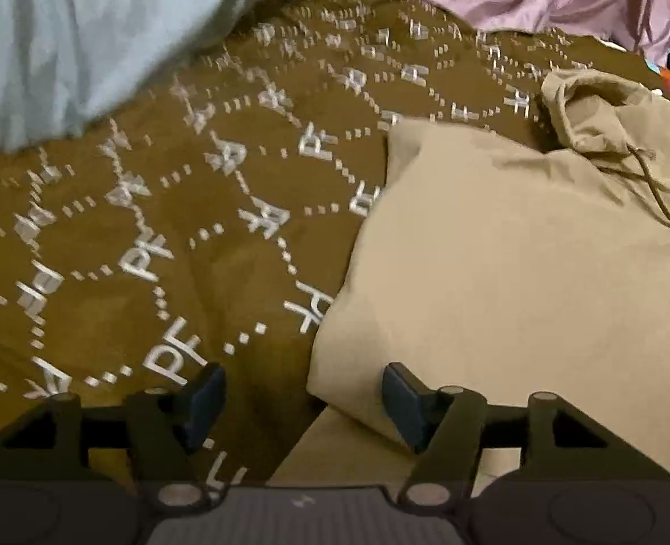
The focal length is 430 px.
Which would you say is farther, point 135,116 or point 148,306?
point 135,116

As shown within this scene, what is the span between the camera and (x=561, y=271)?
9.02 inches

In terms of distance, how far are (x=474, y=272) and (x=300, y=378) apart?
4.30 inches

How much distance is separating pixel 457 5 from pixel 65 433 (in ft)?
2.475

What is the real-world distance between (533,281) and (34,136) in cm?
41.2

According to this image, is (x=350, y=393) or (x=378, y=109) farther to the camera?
(x=378, y=109)

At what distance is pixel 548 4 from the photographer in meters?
0.628

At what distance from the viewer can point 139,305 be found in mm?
202

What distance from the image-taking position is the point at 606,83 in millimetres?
305

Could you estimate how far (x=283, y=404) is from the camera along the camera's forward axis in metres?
0.173

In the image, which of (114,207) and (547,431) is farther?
(114,207)

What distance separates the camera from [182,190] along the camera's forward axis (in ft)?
0.870

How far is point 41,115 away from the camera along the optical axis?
11.69 inches

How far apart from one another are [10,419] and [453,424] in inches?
7.20

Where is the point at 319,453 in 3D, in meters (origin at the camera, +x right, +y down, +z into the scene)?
(-0.006, 0.072, 0.158)

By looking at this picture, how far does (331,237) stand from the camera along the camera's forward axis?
9.66 inches

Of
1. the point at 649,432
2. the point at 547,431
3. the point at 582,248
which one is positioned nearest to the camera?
the point at 547,431

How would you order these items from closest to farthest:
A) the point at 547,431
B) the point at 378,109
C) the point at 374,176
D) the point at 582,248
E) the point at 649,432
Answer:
the point at 547,431 < the point at 649,432 < the point at 582,248 < the point at 374,176 < the point at 378,109

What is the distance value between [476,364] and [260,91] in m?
0.305

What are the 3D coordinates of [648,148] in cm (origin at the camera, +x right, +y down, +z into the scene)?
(27.6, -10.6, 28.5)

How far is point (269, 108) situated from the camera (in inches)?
13.49

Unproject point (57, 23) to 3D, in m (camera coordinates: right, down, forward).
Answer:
(-0.243, -0.224, 0.271)

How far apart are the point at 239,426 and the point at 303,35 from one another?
1.586 feet
